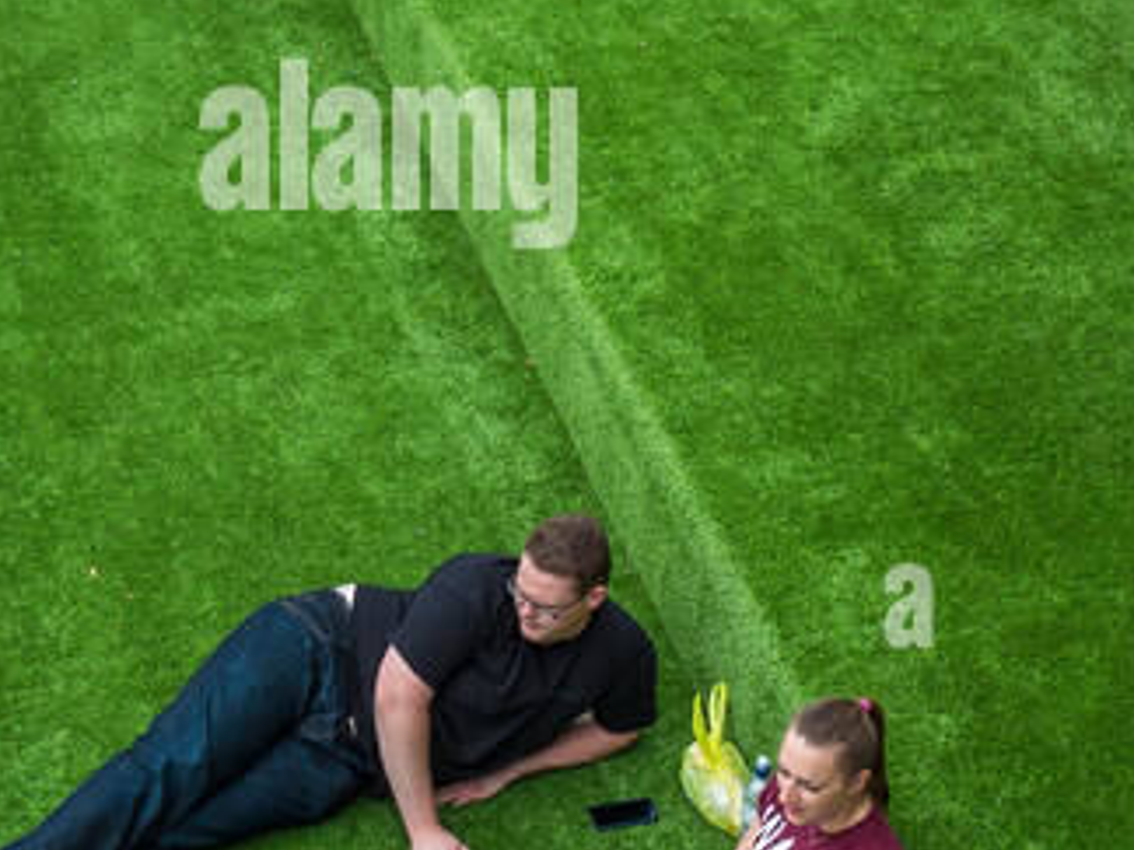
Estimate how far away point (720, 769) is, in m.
6.30
